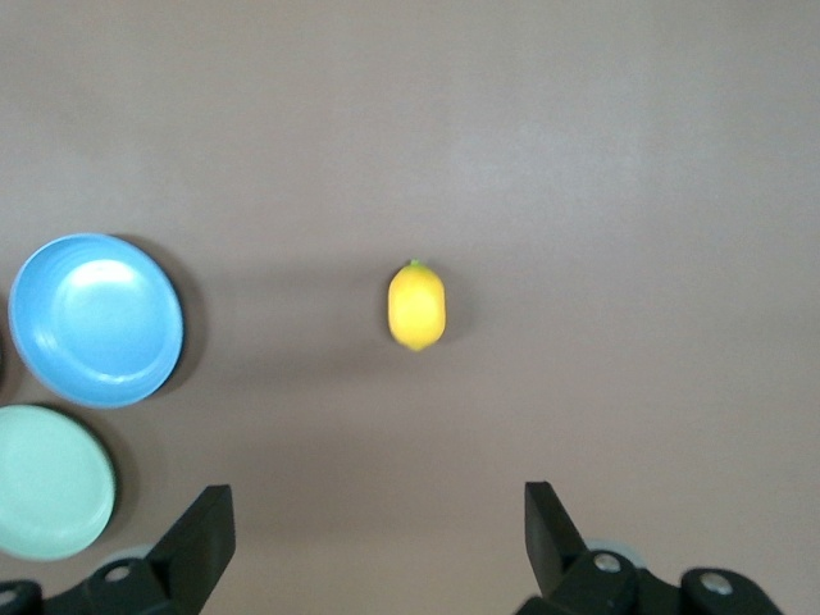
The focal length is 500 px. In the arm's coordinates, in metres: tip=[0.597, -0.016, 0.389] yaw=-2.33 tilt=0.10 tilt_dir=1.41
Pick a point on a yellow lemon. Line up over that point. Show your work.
Yellow lemon: at (417, 314)
Spot straight below the gripper: (426, 313)
Gap right in the picture ≈ -0.009 m
Gap up in the picture ≈ 0.000 m
Picture right, in the arm's axes = (cos(yaw), sin(yaw)) = (cos(-2.33), sin(-2.33)) = (-0.688, -0.725)
Picture up, in the arm's axes = (-sin(yaw), cos(yaw)) = (0.725, -0.688)
Move = gap right * picture right + gap up * picture up = -0.009 * (-0.688, -0.725) + 0.000 * (0.725, -0.688) = (0.006, 0.007) m
New position = tip + move = (0.597, -0.016) + (0.006, 0.007) = (0.603, -0.009) m
Length of the move = sqrt(0.006^2 + 0.007^2) = 0.009 m
Lined up to begin with (within 0.02 m)? 0.009 < 0.02, so yes
